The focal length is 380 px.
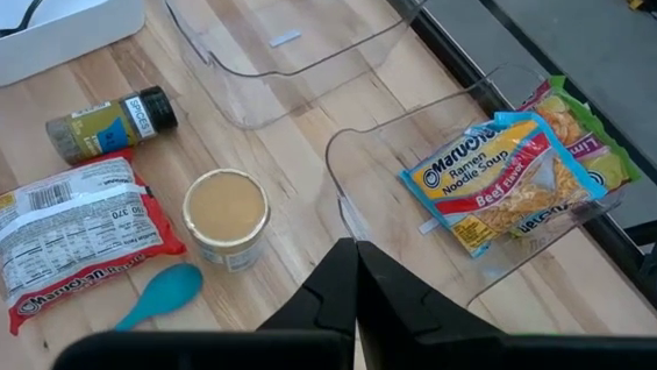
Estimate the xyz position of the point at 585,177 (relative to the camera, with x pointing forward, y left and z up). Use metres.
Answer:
(0.337, -0.228, 0.007)

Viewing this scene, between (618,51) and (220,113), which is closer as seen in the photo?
(220,113)

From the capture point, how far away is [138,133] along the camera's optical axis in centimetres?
35.4

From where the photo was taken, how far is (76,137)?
32.9 cm

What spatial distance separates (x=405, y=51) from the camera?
507mm

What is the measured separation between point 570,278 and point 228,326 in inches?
14.78

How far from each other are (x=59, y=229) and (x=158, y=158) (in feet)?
0.376

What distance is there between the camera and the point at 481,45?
1.897 metres

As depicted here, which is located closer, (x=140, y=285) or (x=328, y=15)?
(x=140, y=285)

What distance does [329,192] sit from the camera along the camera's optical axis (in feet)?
1.333

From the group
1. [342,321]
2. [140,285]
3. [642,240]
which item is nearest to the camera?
[342,321]

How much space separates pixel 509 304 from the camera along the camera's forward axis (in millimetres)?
401

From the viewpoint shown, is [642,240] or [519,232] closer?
[519,232]

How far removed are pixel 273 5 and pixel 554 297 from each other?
485mm

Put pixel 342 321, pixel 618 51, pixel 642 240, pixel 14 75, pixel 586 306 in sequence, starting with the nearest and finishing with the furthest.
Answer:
1. pixel 342 321
2. pixel 14 75
3. pixel 586 306
4. pixel 642 240
5. pixel 618 51

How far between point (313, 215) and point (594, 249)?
1.113 ft

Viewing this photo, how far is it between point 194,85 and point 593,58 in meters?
2.296

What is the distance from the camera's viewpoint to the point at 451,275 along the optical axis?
1.310 feet

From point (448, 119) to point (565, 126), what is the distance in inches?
5.80

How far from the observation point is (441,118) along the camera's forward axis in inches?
18.76

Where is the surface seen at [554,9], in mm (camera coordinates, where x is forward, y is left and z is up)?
(2132, -1258, 976)

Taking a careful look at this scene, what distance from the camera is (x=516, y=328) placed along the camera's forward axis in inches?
15.43

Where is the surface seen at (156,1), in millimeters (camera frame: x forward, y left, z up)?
(457, 210, 223)
